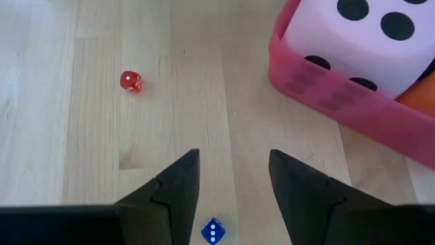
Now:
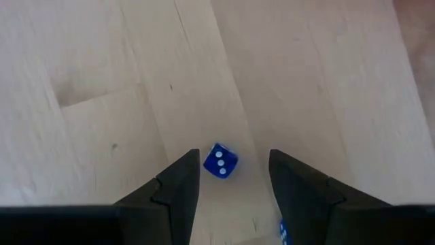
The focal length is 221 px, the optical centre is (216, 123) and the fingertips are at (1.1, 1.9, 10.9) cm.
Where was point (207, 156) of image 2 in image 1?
[205, 226]
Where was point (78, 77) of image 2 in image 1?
[136, 152]
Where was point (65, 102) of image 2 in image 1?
[123, 166]
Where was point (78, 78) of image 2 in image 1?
[135, 153]
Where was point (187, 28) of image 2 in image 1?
[211, 136]
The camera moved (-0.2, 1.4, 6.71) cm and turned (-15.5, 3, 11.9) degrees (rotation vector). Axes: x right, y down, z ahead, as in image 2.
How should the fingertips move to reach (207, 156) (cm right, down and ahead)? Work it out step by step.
Match in image 1: (205, 226)
Lens distortion: small
Without the rotation = (205, 226) rotated by (15.5, -3, -11.9) degrees = (209, 162)
Parallax in y = 162 - 156 = 6 px, too small to triangulate
Estimated depth ~ 11.0 cm
Right of the camera = (x - centre x) * depth / focal length = (207 - 216) * 11.0 / 221 = -0.4 cm
Down from the camera = (y - centre y) * depth / focal length = (156 - 123) * 11.0 / 221 = 1.6 cm
Offset = (right, down, depth) - fingertips = (-0.4, 1.6, 11.0) - (1.1, 1.9, 10.9) = (-1.5, -0.3, 0.1) cm
Between the fingers? yes
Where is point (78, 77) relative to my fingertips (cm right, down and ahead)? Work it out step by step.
Match in image 1: (136, 152)
Lens distortion: small
Without the rotation = (136, 152) rotated by (15.5, -3, -11.9) degrees = (125, 110)
Parallax in x = 125 - 78 = 47 px
Pixels from centre = 125 - 216 = -91 px
Depth = (focal length * move right - pixels from centre * move ahead) / parallax = (221 * (-0.2) - (-91) * 6.71) / 47 = (-44.2 - (-610.61)) / 47 = 566.41 / 47 = 12.1 cm
Right of the camera = (x - centre x) * depth / focal length = (78 - 216) * 12.1 / 221 = -7.6 cm
Down from the camera = (y - centre y) * depth / focal length = (77 - 123) * 12.1 / 221 = -2.5 cm
Offset = (right, down, depth) - fingertips = (-7.6, -2.5, 12.1) - (1.1, 1.9, 10.9) = (-8.7, -4.4, 1.2) cm
Between the fingers? no
